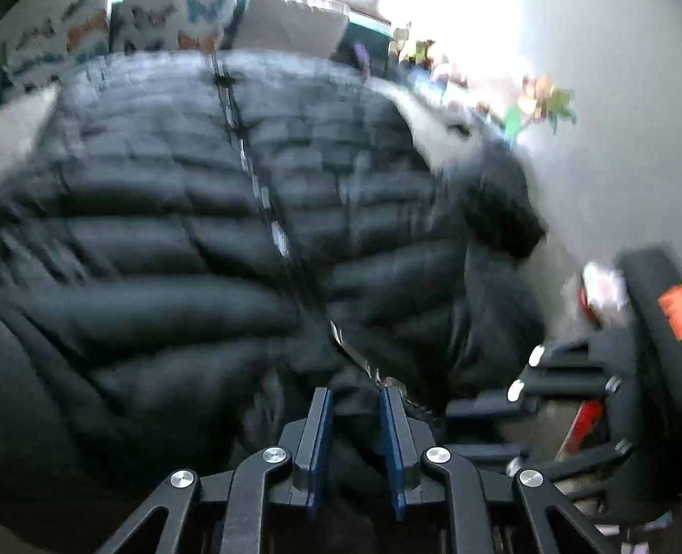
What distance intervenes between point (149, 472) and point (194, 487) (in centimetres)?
5.5

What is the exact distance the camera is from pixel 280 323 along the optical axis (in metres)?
0.16

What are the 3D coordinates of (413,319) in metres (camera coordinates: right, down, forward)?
(0.047, 0.027, 0.195)

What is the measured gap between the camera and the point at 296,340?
15.8 cm

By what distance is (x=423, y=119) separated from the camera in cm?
66.9

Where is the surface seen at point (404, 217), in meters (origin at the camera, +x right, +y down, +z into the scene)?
(0.054, -0.052, 0.256)

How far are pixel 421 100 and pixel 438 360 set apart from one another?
85.1 centimetres

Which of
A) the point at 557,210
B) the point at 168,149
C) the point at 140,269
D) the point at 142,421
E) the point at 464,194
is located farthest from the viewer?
the point at 557,210

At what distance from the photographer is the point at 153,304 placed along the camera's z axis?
119 millimetres

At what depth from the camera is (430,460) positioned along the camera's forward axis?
6.8 cm

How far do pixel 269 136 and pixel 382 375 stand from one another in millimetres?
237

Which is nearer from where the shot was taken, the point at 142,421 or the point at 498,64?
the point at 142,421

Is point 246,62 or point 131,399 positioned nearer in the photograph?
point 131,399

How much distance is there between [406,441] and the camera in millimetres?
79

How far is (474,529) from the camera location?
0.04m

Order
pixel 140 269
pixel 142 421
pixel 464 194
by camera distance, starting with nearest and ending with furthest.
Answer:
pixel 142 421
pixel 140 269
pixel 464 194

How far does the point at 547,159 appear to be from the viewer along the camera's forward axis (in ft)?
3.82

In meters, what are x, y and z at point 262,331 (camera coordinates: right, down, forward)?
(-0.039, 0.027, 0.148)

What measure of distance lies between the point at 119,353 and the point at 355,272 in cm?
15.0

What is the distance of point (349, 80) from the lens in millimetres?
407

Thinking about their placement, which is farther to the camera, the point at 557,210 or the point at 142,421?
the point at 557,210
